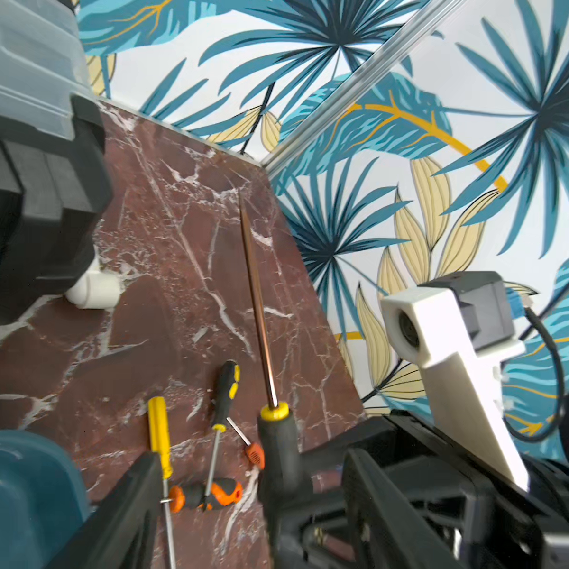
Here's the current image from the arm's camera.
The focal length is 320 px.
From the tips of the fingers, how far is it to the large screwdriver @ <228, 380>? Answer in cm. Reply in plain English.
roughly 29.6 centimetres
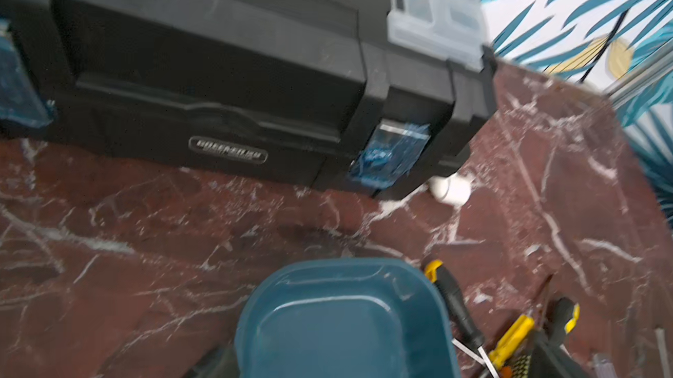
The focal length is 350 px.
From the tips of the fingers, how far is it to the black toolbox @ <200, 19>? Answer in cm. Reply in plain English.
roughly 18.9 centimetres
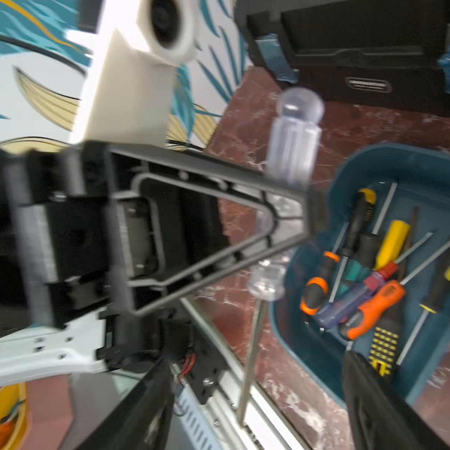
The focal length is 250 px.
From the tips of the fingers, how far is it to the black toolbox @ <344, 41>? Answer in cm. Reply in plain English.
roughly 33.0 centimetres
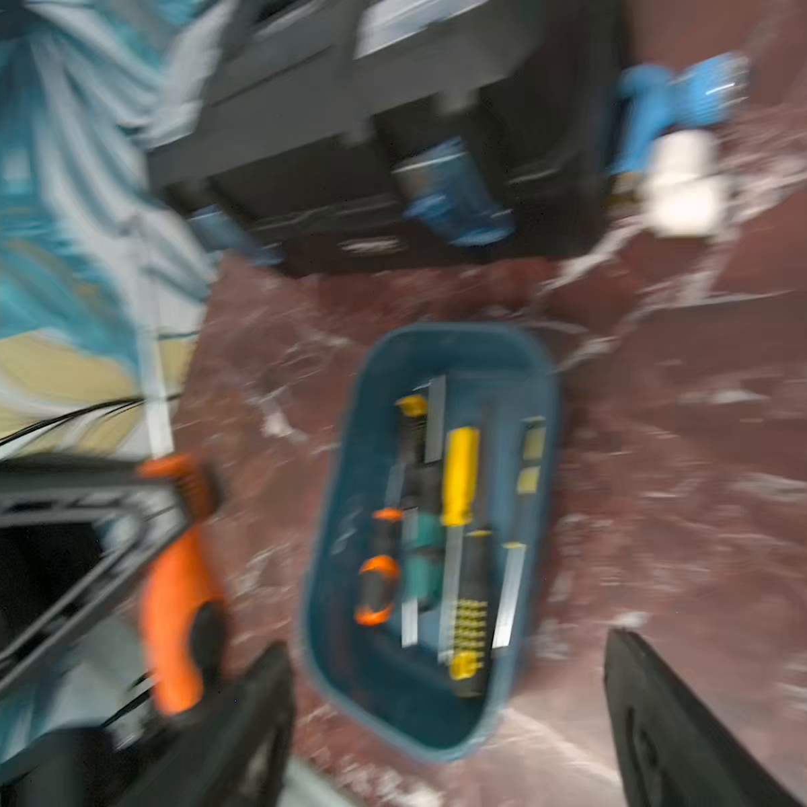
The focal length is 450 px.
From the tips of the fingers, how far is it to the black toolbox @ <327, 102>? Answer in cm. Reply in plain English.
roughly 28.9 centimetres
